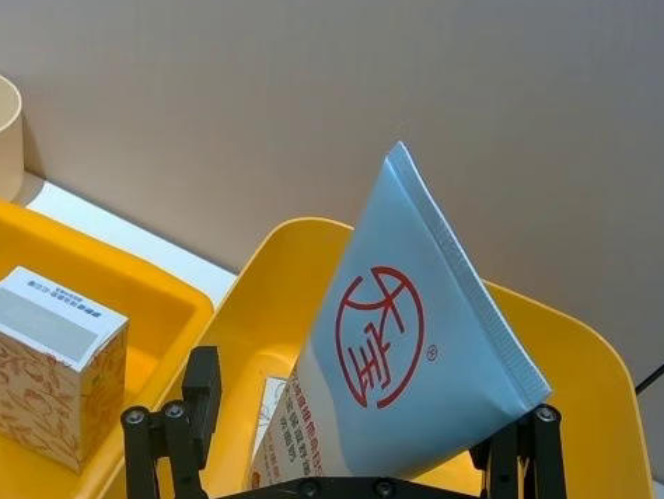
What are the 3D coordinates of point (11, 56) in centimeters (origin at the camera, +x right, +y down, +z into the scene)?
(-22.9, -13.8, 38.0)

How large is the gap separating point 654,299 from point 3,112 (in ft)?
1.493

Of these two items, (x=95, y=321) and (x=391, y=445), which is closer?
(x=391, y=445)

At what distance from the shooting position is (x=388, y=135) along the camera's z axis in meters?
0.312

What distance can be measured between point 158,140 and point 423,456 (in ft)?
1.001

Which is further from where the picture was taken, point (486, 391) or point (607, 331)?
point (607, 331)

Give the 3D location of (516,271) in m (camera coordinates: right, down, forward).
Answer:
(0.110, 0.013, 0.334)

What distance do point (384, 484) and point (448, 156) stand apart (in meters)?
0.217

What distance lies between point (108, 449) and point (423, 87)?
0.759ft

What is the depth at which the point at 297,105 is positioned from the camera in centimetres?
32.1

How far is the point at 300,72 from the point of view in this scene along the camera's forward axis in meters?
0.308

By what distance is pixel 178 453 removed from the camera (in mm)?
134

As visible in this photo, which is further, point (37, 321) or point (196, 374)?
point (37, 321)

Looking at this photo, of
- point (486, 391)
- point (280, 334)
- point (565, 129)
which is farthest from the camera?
point (280, 334)

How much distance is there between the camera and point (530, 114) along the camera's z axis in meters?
0.277

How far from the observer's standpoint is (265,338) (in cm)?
36.5

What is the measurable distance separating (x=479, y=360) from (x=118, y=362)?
19.8 centimetres

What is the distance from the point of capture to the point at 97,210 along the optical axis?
1.429 ft

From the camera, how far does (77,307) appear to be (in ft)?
0.804

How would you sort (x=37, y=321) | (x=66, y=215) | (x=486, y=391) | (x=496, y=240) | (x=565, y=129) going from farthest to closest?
(x=66, y=215)
(x=496, y=240)
(x=565, y=129)
(x=37, y=321)
(x=486, y=391)

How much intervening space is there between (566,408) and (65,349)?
270 millimetres

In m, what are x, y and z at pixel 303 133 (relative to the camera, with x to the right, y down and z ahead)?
(-0.017, -0.069, 0.331)

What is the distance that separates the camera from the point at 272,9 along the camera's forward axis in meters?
0.292
